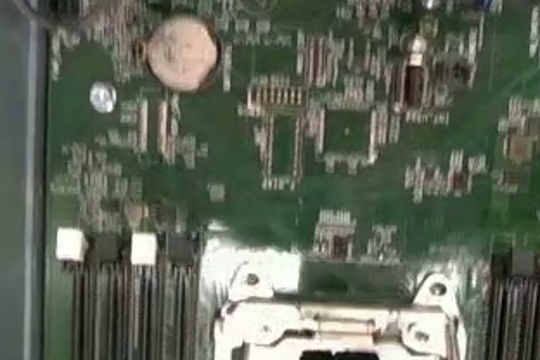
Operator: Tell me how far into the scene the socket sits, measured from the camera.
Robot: 20.3 centimeters
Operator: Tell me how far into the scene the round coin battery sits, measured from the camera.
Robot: 19.6 centimeters
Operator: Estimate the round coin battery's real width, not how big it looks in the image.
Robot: 2.1 centimeters
